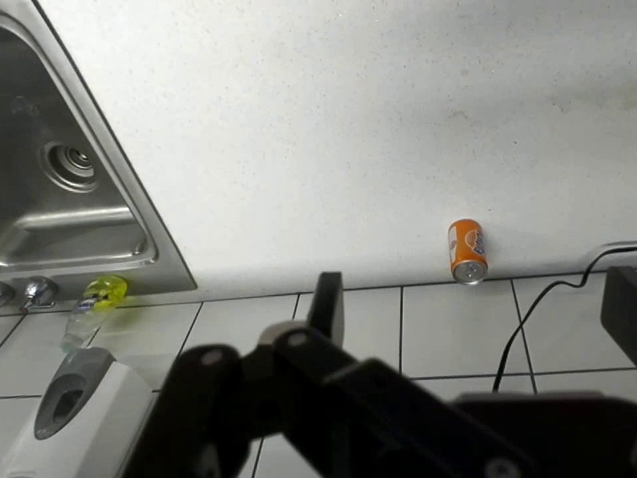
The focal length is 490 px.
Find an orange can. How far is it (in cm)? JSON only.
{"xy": [466, 247], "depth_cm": 75.0}
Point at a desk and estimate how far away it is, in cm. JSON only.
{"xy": [284, 165], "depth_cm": 75.5}
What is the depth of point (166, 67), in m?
0.674
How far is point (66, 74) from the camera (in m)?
0.694
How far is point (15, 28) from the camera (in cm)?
65.3
